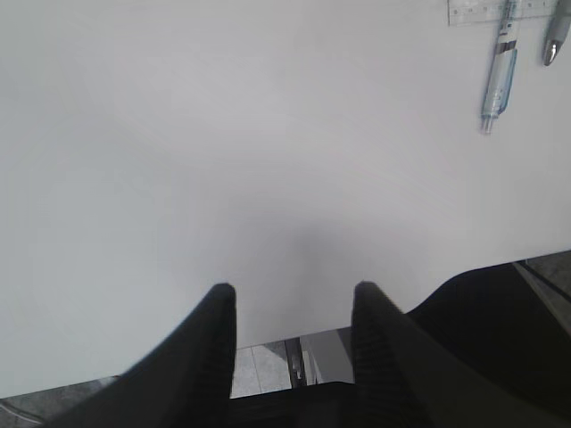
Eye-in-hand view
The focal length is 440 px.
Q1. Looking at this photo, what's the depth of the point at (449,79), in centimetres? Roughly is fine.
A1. about 28 cm

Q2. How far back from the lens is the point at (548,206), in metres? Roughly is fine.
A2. about 0.30 m

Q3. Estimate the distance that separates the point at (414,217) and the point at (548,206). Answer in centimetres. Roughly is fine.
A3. about 9 cm

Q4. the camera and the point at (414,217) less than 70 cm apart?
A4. yes

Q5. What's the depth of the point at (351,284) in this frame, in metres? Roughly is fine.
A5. about 0.30 m

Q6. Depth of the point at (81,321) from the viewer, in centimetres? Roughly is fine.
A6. about 30 cm

